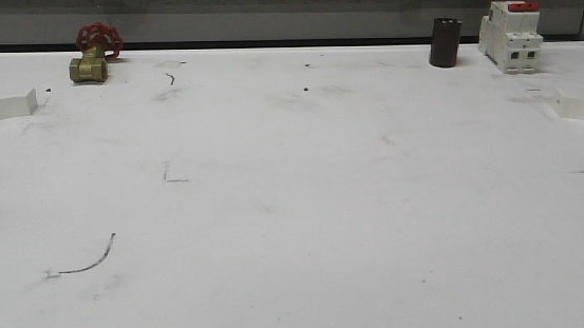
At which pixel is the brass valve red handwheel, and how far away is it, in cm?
(100, 42), 60.0 cm
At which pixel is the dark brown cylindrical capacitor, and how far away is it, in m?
(446, 33), 0.575 m
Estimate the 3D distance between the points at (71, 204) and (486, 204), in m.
0.301
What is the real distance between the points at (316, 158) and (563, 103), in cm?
24.0
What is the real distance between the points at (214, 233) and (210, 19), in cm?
35.9
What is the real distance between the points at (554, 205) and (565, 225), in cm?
2.0
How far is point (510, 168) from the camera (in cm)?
41.3
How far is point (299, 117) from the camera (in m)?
0.497
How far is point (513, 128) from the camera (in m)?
0.472
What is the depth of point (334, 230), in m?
0.350
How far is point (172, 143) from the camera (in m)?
0.455
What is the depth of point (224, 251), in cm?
33.3
